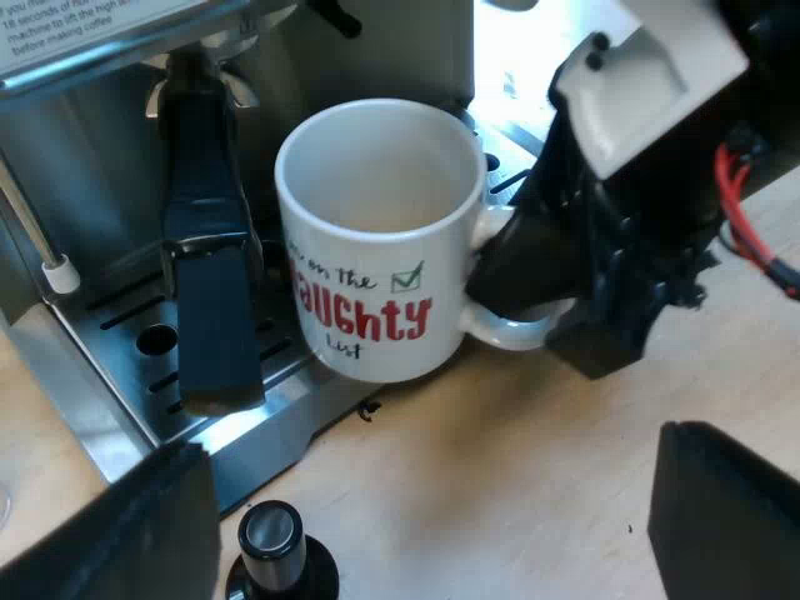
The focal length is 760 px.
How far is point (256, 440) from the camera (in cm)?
34.7
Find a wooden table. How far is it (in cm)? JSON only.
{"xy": [500, 463], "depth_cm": 39.4}
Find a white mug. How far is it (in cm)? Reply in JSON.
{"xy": [375, 238], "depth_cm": 26.4}
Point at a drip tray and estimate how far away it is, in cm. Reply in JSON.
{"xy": [138, 338], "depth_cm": 36.4}
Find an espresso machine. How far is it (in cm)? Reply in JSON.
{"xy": [100, 150], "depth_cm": 34.2}
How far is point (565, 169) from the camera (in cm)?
24.3
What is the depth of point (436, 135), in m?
0.316
